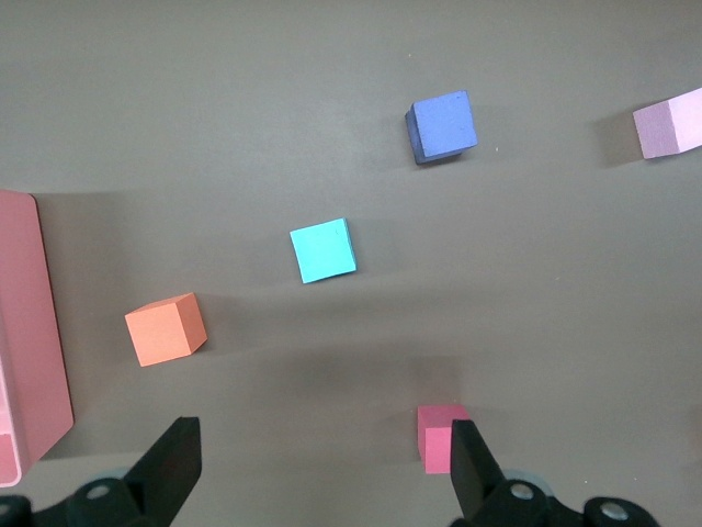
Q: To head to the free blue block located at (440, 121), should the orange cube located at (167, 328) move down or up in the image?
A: up
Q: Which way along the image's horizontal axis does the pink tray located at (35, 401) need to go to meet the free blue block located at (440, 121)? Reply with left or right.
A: right
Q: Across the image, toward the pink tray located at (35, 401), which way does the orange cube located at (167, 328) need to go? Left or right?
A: left
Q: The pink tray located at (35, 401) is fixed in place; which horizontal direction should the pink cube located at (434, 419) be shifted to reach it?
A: left
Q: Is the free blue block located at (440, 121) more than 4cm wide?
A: yes
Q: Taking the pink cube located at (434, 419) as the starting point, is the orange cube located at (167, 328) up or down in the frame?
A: up
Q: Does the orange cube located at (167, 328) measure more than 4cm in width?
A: yes
